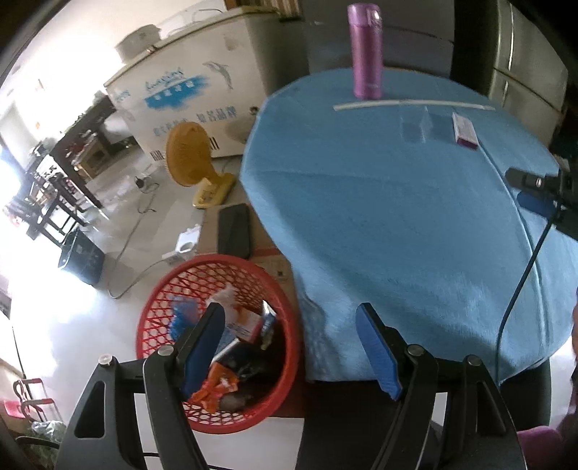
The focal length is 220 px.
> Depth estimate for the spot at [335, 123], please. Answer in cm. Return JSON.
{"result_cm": 32.4}
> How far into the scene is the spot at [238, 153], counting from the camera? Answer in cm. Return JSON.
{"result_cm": 121.4}
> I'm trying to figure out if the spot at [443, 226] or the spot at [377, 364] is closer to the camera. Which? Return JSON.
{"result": "spot at [377, 364]"}
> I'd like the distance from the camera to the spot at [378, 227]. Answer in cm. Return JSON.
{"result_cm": 21.5}
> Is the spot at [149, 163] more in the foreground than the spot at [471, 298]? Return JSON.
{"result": false}
